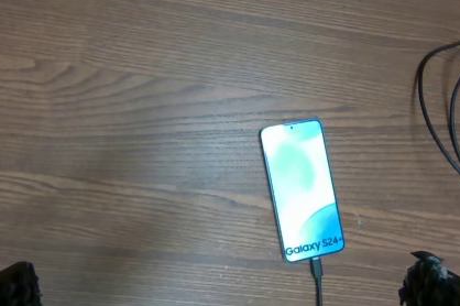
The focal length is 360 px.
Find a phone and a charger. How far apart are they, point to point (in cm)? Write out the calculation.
Phone: pixel (302, 187), depth ~ 41.4 cm
Charger: pixel (317, 294), depth ~ 41.9 cm
Gap across the image ~ 12.8 cm
Depth gap = 41.9 - 41.4 = 0.5 cm
Total distance = sqrt(gap across the image**2 + depth gap**2) = sqrt(12.8**2 + 0.5**2) = 12.8 cm
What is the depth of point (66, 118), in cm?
38.6
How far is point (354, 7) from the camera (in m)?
0.445
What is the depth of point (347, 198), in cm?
43.0
